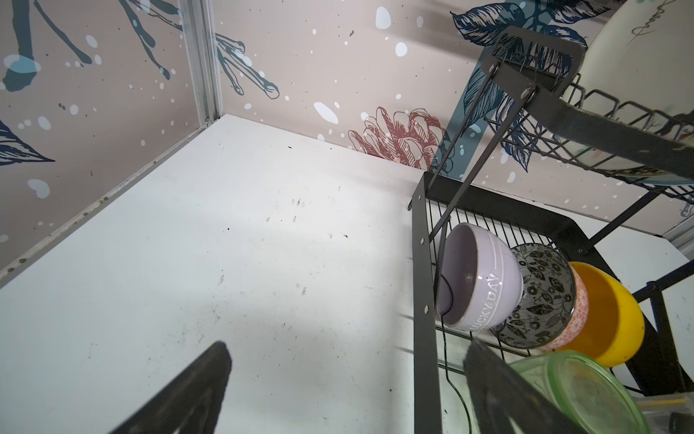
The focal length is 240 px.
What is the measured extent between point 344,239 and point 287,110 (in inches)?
14.26

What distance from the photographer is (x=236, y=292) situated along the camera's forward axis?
28.4cm

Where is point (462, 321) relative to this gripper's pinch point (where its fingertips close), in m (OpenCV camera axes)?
(0.117, 0.051, 0.149)

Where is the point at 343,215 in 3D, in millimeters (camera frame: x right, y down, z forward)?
(-4, 5, 412)

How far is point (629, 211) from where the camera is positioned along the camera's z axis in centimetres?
34.2

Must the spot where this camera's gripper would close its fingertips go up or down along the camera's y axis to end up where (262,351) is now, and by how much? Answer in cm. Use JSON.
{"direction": "down", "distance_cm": 8.2}

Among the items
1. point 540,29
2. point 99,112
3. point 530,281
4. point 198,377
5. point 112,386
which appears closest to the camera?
point 198,377

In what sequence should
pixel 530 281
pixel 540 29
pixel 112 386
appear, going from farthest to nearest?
1. pixel 540 29
2. pixel 530 281
3. pixel 112 386

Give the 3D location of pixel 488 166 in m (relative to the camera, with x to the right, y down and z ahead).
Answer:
(0.352, -0.105, 0.599)

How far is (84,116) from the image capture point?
1.107 feet

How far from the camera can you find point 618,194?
598 mm

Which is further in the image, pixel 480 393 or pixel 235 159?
pixel 235 159

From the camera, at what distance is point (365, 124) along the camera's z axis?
0.58 m

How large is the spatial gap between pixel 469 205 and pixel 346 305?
12.01 inches

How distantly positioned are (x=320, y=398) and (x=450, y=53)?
1.868 feet

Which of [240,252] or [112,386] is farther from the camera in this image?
[240,252]

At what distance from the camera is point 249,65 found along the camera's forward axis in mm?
532

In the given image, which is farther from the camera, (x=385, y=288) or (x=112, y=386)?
(x=385, y=288)

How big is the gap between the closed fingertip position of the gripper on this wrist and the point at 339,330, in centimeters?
20.0

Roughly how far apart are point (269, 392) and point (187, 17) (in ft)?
1.96

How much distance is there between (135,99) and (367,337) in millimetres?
503

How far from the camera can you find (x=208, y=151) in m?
0.45

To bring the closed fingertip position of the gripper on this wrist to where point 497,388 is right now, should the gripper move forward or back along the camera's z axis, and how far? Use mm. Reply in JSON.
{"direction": "back", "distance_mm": 20}

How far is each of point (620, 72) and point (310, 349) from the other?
0.42 metres

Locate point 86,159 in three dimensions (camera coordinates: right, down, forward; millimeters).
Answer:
(-377, -71, 353)

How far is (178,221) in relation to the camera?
13.15 inches

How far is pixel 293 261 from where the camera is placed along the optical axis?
32.9 centimetres
